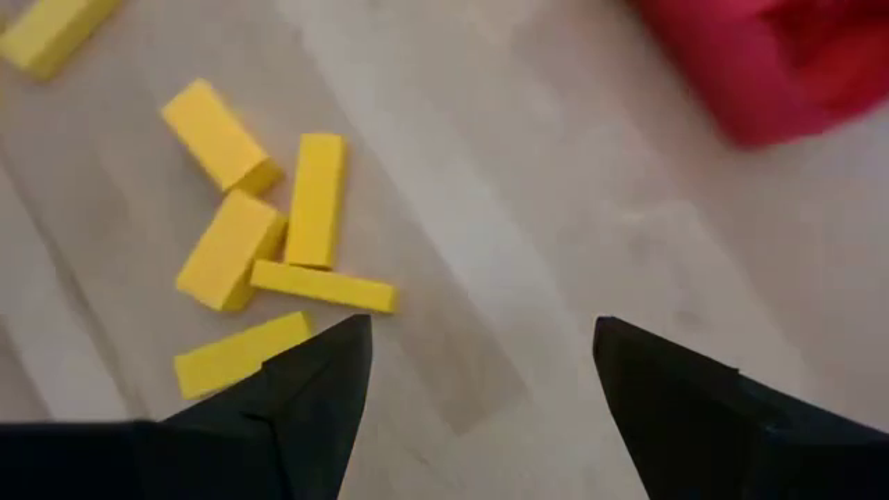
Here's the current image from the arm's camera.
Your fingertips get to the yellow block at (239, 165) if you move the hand 12.2 centimeters to the left, 1.4 centimeters up and 14.6 centimeters forward.
